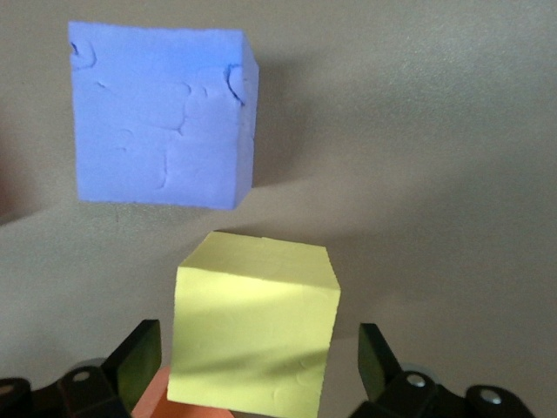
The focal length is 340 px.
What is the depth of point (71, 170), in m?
0.182
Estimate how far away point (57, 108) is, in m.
0.176
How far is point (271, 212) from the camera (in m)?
0.185
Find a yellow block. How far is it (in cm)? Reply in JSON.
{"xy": [258, 334], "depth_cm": 13.3}
